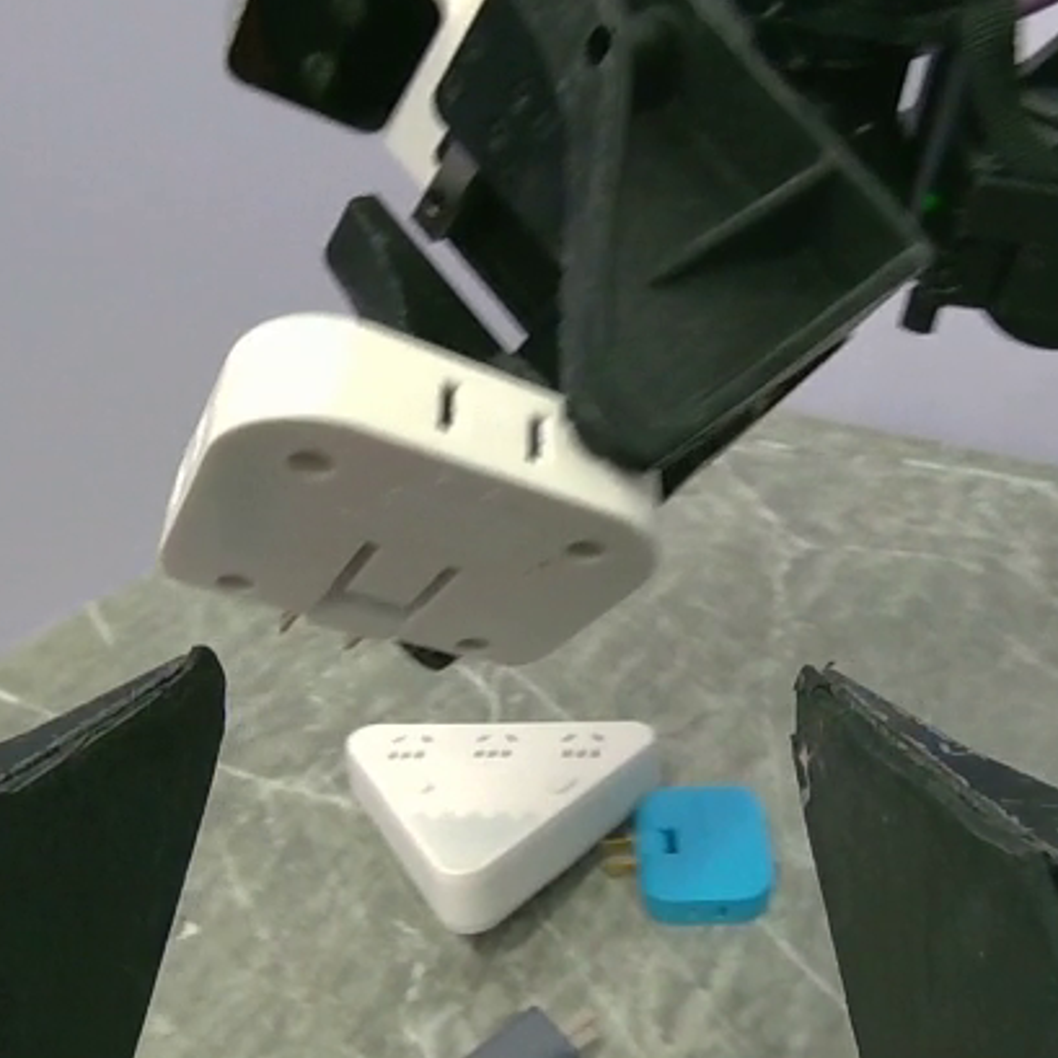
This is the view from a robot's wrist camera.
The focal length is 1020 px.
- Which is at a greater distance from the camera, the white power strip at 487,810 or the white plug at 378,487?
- The white power strip.
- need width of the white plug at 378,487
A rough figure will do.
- 0.06 meters.
